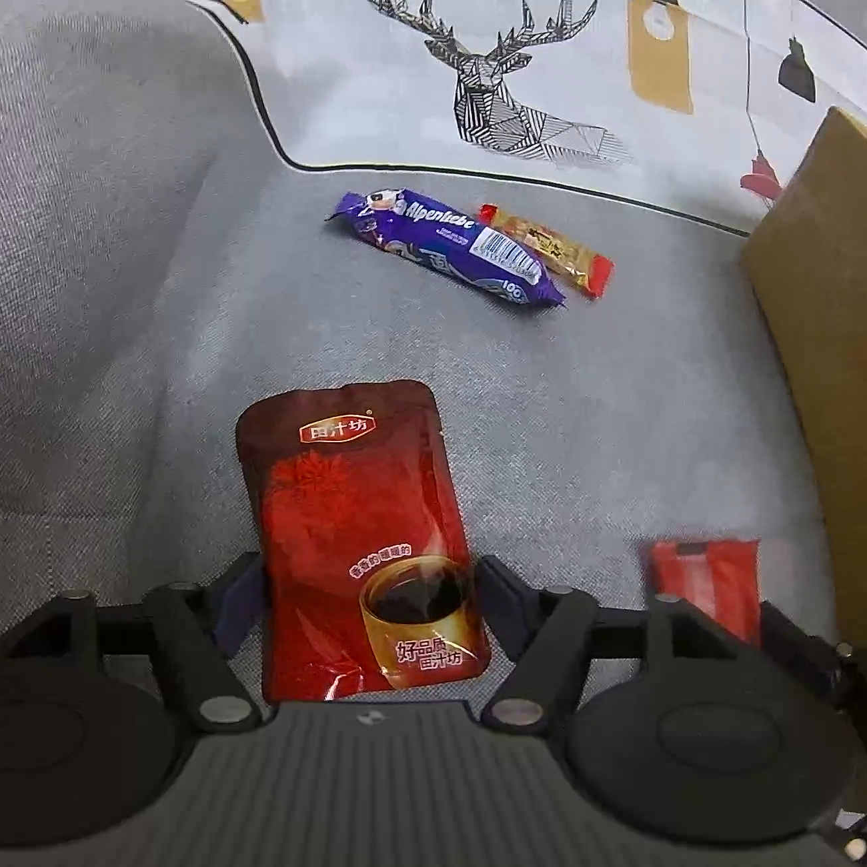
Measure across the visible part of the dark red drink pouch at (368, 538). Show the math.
True size ≈ 6.4 cm
Opposite edges: (260, 552), (464, 527)
Size in pixels = sqrt((464 - 260)^2 + (552 - 527)^2) = 206 px
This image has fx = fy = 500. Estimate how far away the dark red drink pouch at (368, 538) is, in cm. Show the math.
Depth = focal length * true size / size in pixels = 500 * 6.4 / 206 = 15.5 cm
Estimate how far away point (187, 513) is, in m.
0.170
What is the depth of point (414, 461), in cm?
16.5
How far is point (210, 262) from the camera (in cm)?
19.9
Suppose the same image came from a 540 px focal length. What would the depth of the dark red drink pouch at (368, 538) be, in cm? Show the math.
Depth = focal length * true size / size in pixels = 540 * 6.4 / 206 = 16.8 cm
